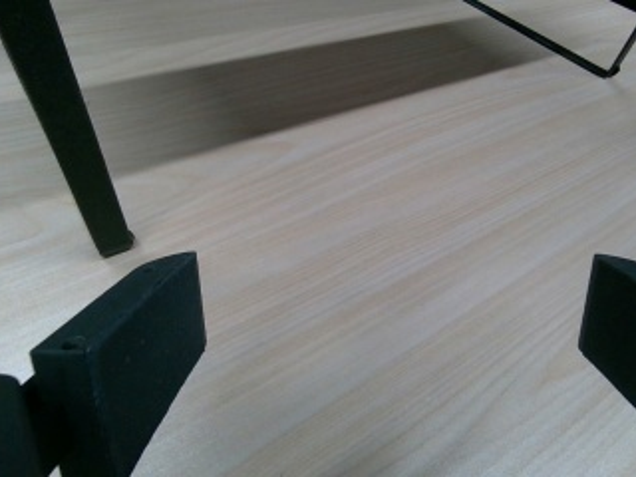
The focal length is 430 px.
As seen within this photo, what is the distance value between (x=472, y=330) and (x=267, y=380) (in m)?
0.121

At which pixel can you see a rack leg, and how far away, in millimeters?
(64, 128), 197 millimeters

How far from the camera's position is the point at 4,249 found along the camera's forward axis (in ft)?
0.846

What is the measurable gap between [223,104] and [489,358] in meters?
0.289

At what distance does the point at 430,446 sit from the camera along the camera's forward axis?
8.03 inches

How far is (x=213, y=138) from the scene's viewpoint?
343mm

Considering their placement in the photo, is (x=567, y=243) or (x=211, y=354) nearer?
(x=211, y=354)

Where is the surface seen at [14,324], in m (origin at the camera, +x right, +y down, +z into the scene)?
(-0.152, 0.044, 0.228)

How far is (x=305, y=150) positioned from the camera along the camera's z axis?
0.344 m

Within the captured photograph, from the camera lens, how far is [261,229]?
0.286 meters

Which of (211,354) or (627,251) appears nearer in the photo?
(211,354)

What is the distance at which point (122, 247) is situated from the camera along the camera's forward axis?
0.263m

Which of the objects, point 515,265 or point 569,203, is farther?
point 569,203

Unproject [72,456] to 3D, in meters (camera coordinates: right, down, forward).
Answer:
(-0.037, 0.033, 0.067)

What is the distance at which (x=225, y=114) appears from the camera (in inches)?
14.37

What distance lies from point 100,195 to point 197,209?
70 mm

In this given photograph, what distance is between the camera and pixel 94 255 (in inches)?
10.30

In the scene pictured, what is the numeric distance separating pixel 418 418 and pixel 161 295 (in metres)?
0.171
